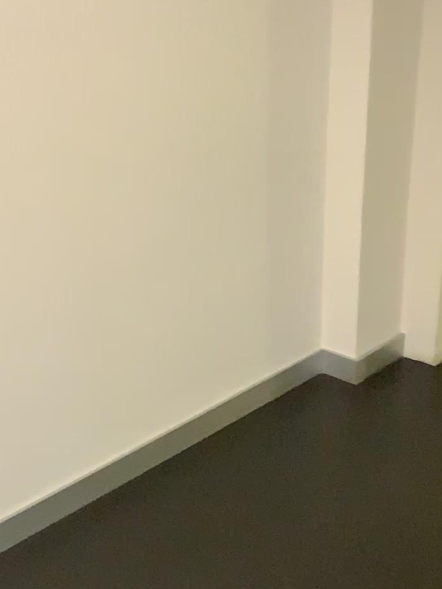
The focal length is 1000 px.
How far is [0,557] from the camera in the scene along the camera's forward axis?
2.28m

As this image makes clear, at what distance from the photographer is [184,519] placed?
242 cm

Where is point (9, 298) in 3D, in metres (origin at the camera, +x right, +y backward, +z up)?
(-0.46, -2.17, -0.01)

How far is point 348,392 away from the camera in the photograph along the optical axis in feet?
9.85

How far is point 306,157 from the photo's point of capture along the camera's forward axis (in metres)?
2.77

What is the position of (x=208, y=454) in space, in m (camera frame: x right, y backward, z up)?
(-0.04, -2.70, -0.43)

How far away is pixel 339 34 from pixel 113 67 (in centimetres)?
70

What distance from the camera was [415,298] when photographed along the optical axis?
10.1 feet

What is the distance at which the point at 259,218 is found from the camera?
2.74m

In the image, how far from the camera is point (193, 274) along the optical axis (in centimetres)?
259

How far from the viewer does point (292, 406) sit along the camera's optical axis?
294 centimetres

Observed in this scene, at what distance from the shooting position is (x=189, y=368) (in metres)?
2.67

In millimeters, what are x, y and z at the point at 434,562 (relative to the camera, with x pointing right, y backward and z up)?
(485, -2255, -610)
